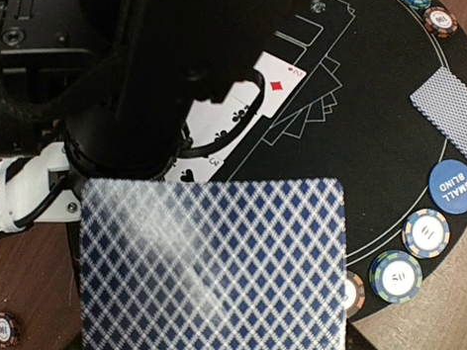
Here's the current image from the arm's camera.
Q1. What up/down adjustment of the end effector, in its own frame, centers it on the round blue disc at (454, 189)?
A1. down by 3.6cm

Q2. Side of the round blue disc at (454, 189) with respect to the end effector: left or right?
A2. right

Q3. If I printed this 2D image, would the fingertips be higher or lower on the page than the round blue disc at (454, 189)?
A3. lower

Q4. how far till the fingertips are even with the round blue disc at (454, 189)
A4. 13.8cm

